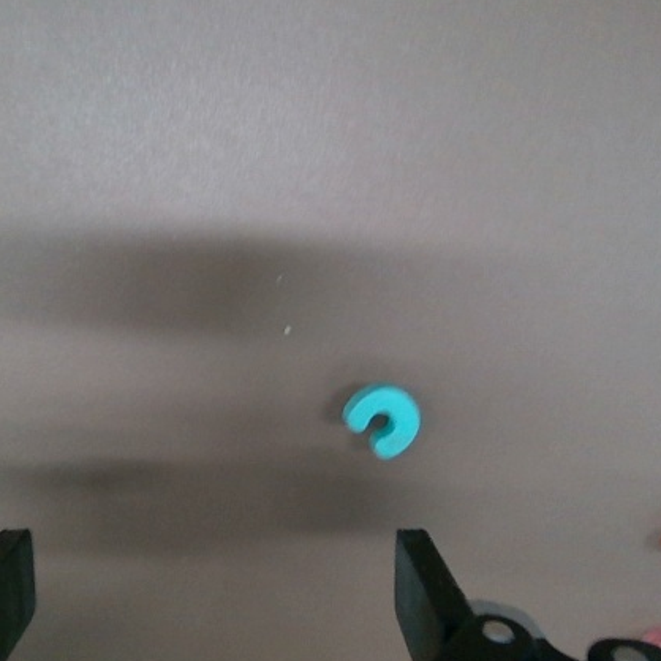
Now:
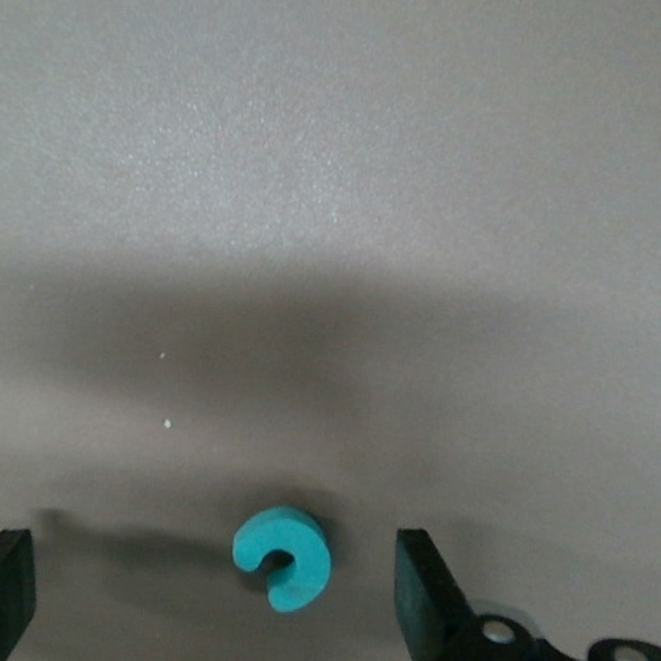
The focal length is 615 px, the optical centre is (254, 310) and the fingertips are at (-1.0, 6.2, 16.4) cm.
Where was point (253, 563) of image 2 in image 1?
[362, 426]
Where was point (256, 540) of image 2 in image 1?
[362, 409]
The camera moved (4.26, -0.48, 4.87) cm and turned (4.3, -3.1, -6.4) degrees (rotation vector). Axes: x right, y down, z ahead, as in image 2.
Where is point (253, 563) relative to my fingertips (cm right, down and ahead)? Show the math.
Match in image 1: (362, 426)
Lens distortion: small
With the camera's turn undone = (362, 426) rotated by (-4.3, 3.1, 6.4) degrees = (382, 490)
Parallax in x = 382 - 253 = 129 px
Pixels from centre = 382 - 254 = 128 px
Depth = (focal length * move right - pixels from centre * move ahead) / parallax = (615 * 4.26 - 128 * 4.87) / 129 = (2619.9 - 623.36) / 129 = 1996.54 / 129 = 15.5 cm
Right of the camera = (x - centre x) * depth / focal length = (253 - 254) * 15.5 / 615 = 0.0 cm
Down from the camera = (y - centre y) * depth / focal length = (563 - 310) * 15.5 / 615 = 6.4 cm
Offset = (right, down, depth) - fingertips = (0.0, 6.4, 15.5) - (-1.0, 6.2, 16.4) = (1.0, 0.2, -0.9) cm
Is that point where the fingertips would close? yes
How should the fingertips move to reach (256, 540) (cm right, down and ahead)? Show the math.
Match in image 1: (362, 409)
Lens distortion: small
With the camera's turn undone = (362, 409) rotated by (-4.3, 3.1, 6.4) degrees = (384, 472)
Parallax in x = 384 - 256 = 128 px
Pixels from centre = 384 - 254 = 130 px
Depth = (focal length * move right - pixels from centre * move ahead) / parallax = (615 * 4.26 - 130 * 4.87) / 128 = (2619.9 - 633.1) / 128 = 1986.8 / 128 = 15.5 cm
Right of the camera = (x - centre x) * depth / focal length = (256 - 254) * 15.5 / 615 = 0.1 cm
Down from the camera = (y - centre y) * depth / focal length = (540 - 310) * 15.5 / 615 = 5.8 cm
Offset = (right, down, depth) - fingertips = (0.1, 5.8, 15.5) - (-1.0, 6.2, 16.4) = (1.1, -0.4, -0.9) cm
Is that point where the fingertips would close? yes
